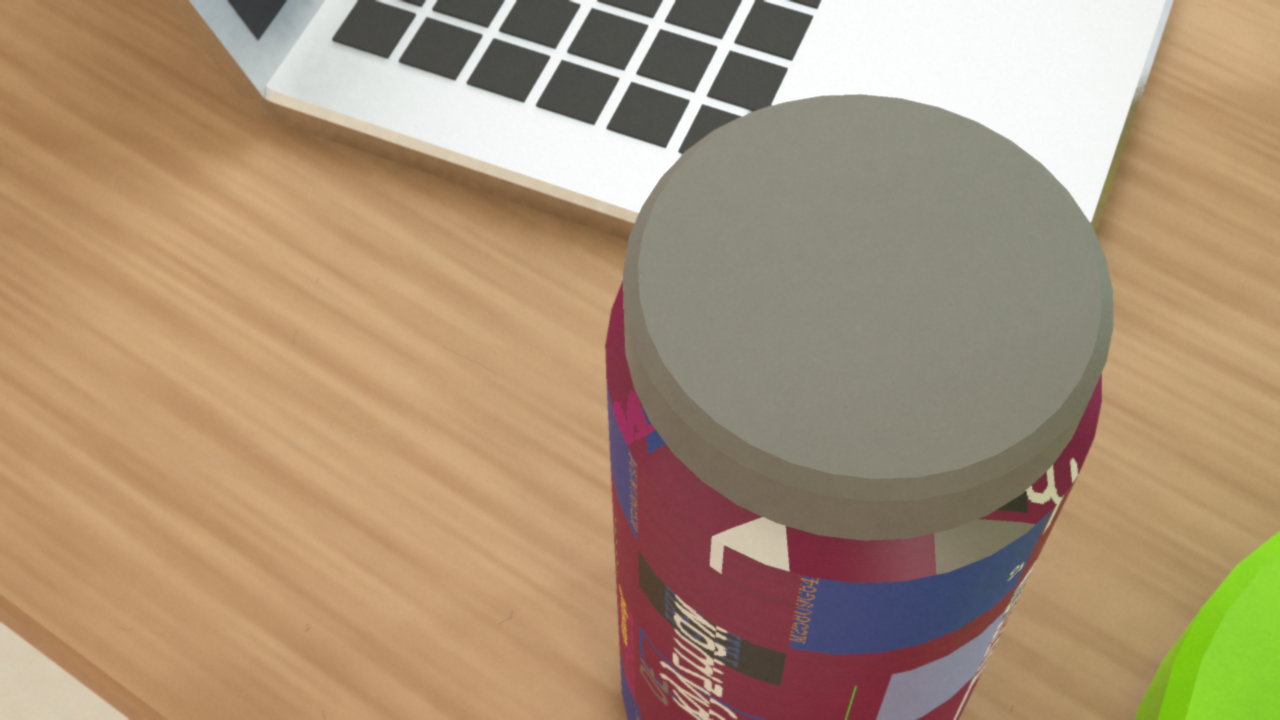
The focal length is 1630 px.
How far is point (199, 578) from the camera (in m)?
0.351
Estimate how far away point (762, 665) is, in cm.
24.0
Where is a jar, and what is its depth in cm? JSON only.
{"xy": [843, 410], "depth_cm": 19.9}
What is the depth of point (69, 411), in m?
0.373
